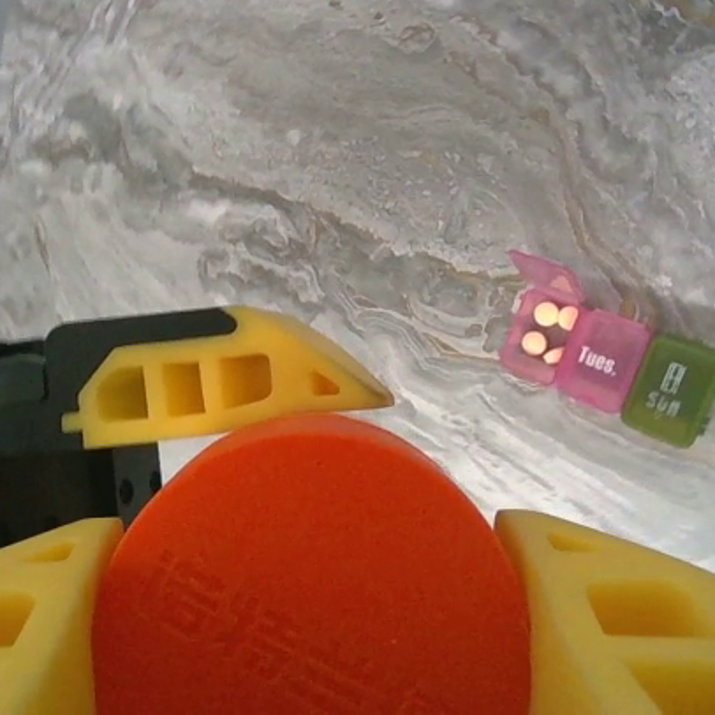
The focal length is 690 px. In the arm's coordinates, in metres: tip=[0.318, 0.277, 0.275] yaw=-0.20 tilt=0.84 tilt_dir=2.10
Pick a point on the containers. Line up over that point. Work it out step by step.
Containers: pixel (608, 365)
Spot straight below the gripper: (306, 553)
Error right in the picture ≈ -0.011 m, after correcting for the viewing angle (in raw pixels, the point is right of the landing spot)
Error up in the picture ≈ 0.031 m
Picture right, in the arm's axes = (cos(yaw), sin(yaw)) = (cos(-0.20), sin(-0.20)) = (0.980, -0.199)
Picture up, in the arm's axes = (-sin(yaw), cos(yaw)) = (0.199, 0.980)
Move = error right × picture right + error up × picture up = -0.011 × (0.980, -0.199) + 0.031 × (0.199, 0.980) = (-0.005, 0.033) m
Target = tip + move = (0.318, 0.277) + (-0.005, 0.033) = (0.313, 0.310) m
Length of the move = √((-0.005)² + 0.033²) = 0.033 m
Lined up to begin with (within 0.02 m)? 0.033 ≥ 0.02, so no
